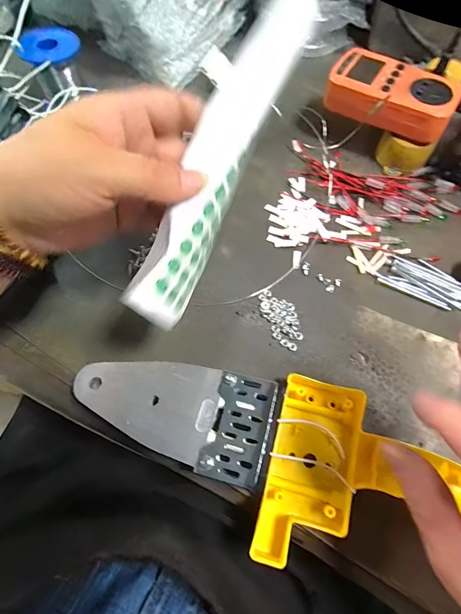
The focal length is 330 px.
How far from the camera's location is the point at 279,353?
11.57 inches

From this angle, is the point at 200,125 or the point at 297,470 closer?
the point at 200,125

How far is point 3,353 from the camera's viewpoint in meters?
0.302

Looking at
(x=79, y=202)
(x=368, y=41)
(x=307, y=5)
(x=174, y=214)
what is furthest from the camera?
(x=368, y=41)

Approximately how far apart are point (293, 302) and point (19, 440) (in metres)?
0.392

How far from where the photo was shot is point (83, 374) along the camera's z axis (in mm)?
273

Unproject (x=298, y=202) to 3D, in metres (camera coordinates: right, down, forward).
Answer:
(0.075, -0.113, 0.367)

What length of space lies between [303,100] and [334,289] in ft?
0.946

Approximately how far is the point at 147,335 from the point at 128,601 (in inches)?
7.32

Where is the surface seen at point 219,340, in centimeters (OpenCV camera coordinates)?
(-1.0, 3.0, 30.0)

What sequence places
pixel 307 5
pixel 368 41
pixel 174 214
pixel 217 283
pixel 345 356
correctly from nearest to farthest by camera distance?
pixel 174 214, pixel 307 5, pixel 345 356, pixel 217 283, pixel 368 41

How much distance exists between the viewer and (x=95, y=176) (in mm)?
165

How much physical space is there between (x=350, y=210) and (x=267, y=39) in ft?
0.624

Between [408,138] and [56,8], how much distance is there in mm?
491

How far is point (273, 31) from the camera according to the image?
212 millimetres

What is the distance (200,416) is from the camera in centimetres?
24.7

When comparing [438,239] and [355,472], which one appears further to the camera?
[438,239]

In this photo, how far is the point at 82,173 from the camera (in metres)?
0.164

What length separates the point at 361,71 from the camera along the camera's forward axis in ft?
1.293

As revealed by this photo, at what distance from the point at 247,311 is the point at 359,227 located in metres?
0.152

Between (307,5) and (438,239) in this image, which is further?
(438,239)

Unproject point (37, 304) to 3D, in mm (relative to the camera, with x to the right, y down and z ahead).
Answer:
(-176, -1, 313)

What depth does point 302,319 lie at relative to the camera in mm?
307
